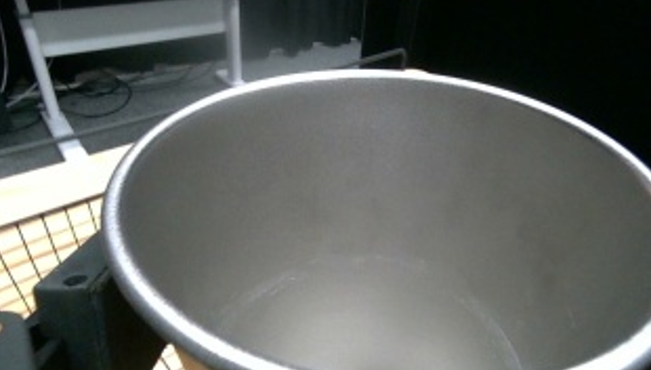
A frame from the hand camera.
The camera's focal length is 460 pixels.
**Question:** Estimate the distance from the camera to point (584, 312).
**Answer:** 3.3 inches

**Question:** What's the camera depth reading for the cup at (393, 286)? If it isn't there, say 'N/A'.
**Answer:** 5.5 inches

**Question:** I'm wondering how far point (643, 53) is from point (313, 280).
**Answer:** 45.7 inches

